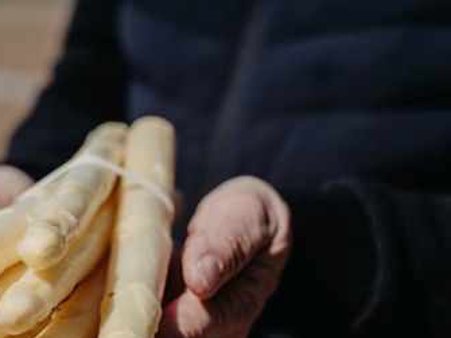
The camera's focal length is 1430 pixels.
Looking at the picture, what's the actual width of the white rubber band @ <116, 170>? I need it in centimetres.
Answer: 0.4 cm
